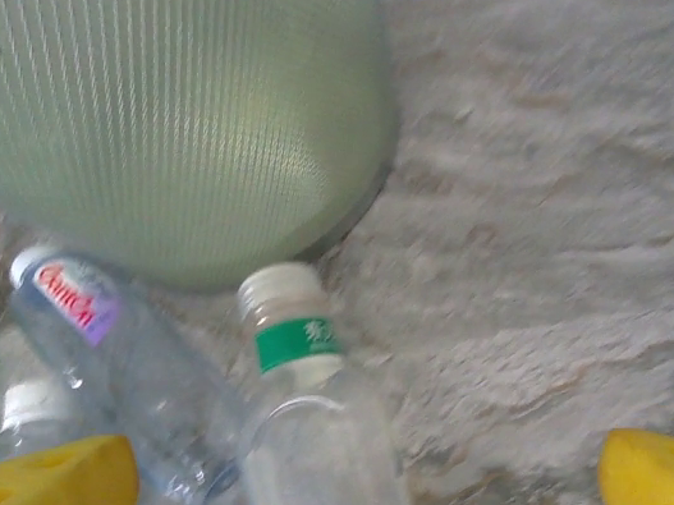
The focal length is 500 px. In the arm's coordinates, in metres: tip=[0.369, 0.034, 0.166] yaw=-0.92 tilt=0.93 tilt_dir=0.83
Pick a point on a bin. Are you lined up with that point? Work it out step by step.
Bin: at (172, 102)
Spot straight below the gripper: (445, 490)
Error right in the picture: about -0.054 m
Error up in the picture: about 0.097 m
Picture right, in the arm's axes = (cos(yaw), sin(yaw)) = (cos(-0.92), sin(-0.92)) = (0.606, -0.796)
Picture up, in the arm's axes = (-sin(yaw), cos(yaw)) = (0.796, 0.606)
Move = error right * picture right + error up * picture up = -0.054 * (0.606, -0.796) + 0.097 * (0.796, 0.606) = (0.044, 0.102) m
New position = tip + move = (0.369, 0.034) + (0.044, 0.102) = (0.413, 0.136) m
Length of the move = sqrt(0.044^2 + 0.102^2) = 0.111 m
Lined up (within 0.02 m)? 0.111 >= 0.02, so no
